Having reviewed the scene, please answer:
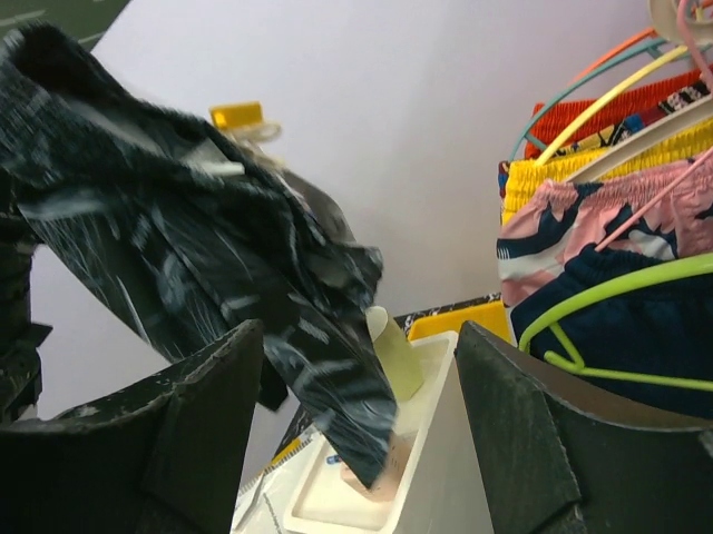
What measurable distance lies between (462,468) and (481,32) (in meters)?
0.652

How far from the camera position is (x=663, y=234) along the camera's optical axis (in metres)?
0.377

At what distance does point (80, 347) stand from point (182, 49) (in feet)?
2.092

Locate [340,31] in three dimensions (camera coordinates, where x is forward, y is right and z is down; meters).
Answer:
(0.770, -0.037, -0.428)

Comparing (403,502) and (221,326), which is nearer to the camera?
(221,326)

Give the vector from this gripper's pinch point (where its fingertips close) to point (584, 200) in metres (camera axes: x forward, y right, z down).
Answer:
(0.225, 0.195, -0.081)

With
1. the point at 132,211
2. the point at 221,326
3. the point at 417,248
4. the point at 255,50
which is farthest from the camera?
the point at 417,248

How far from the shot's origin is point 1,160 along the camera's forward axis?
0.817 feet

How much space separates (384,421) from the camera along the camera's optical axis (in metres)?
0.323

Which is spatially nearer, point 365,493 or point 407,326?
point 365,493

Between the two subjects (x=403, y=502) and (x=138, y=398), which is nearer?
(x=138, y=398)

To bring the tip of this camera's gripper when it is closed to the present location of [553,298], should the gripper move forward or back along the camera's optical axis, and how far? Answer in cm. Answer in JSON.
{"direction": "forward", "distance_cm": 23.2}

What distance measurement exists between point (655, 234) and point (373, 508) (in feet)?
1.283

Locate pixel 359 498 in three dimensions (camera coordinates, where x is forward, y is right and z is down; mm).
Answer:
(492, -2, 258)

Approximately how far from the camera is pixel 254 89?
2.946 ft

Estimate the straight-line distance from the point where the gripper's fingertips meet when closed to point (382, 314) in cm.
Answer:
40.9

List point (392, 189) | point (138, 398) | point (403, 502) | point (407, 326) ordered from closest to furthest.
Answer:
1. point (138, 398)
2. point (403, 502)
3. point (392, 189)
4. point (407, 326)

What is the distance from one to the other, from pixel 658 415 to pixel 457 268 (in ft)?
3.221

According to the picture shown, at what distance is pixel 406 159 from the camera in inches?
35.06

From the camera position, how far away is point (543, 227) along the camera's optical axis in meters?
0.398

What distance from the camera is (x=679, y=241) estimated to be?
0.372 meters

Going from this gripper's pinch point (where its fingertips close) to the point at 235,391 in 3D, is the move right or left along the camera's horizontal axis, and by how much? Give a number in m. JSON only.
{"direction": "left", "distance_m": 0.032}

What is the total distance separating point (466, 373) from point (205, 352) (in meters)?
0.078

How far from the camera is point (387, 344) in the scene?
52.8 cm

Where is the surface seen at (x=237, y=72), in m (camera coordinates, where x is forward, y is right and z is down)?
(0.885, -0.251, -0.407)

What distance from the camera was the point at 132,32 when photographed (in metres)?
0.901

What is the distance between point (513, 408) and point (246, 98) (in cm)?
95.4
